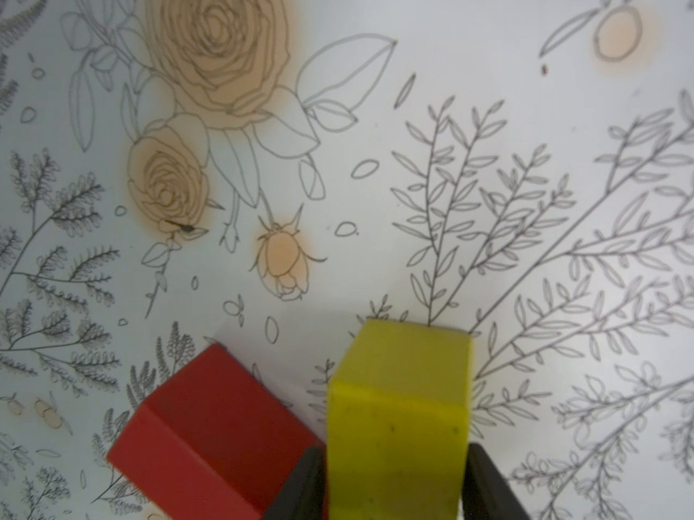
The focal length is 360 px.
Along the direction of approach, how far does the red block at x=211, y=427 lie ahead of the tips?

0.2 inches.

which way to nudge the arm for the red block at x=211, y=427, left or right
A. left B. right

A

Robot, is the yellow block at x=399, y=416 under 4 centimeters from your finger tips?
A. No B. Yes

B

